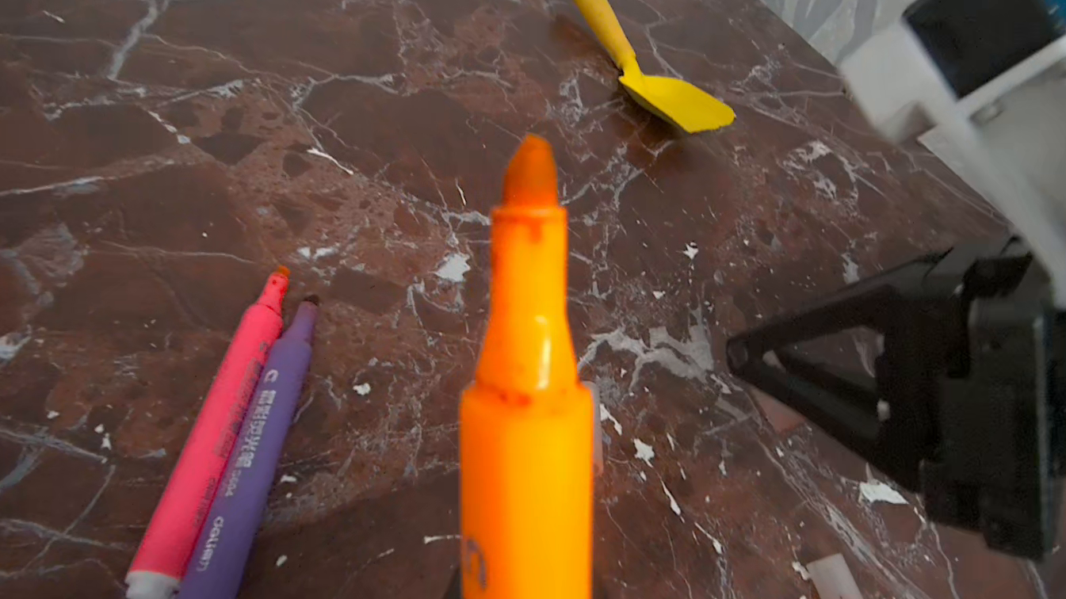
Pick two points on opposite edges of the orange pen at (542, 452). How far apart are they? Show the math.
Real size ≈ 1.4 cm
Edge pixels: (460, 452), (593, 452)
Size in pixels = 593 - 460 = 133 px
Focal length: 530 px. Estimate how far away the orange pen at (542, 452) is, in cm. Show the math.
Depth = focal length × real size / size in pixels = 530 × 1.4 / 133 = 5.6 cm
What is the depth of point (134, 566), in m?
0.156
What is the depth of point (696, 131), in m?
0.390
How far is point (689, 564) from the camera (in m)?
0.219
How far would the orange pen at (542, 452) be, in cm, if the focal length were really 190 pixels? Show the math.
Depth = focal length × real size / size in pixels = 190 × 1.4 / 133 = 2.0 cm
